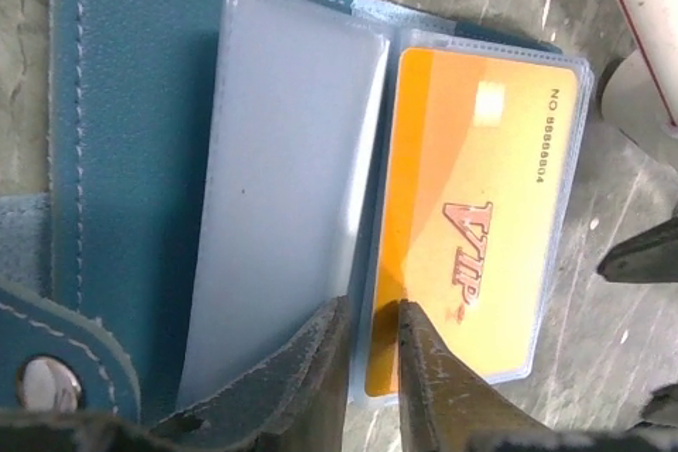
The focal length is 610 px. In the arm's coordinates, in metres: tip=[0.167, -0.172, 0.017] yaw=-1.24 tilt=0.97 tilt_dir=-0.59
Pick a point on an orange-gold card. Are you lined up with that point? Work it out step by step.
Orange-gold card: at (485, 108)
Spot straight below the gripper: (373, 311)
Offset right in the picture ≈ 0.028 m
Offset up in the picture ≈ 0.047 m
Picture right, in the arm's axes = (cos(yaw), sin(yaw)) = (cos(-1.24), sin(-1.24)) = (0.325, -0.946)
Picture up, in the arm's axes = (-sin(yaw), cos(yaw)) = (0.946, 0.325)
Move = offset right × picture right + offset up × picture up = 0.028 × (0.325, -0.946) + 0.047 × (0.946, 0.325) = (0.054, -0.011) m
Target = tip + move = (0.167, -0.172) + (0.054, -0.011) = (0.221, -0.183) m
Length of the move = √(0.054² + (-0.011)²) = 0.055 m
Lined up (within 0.02 m)? 0.055 ≥ 0.02, so no
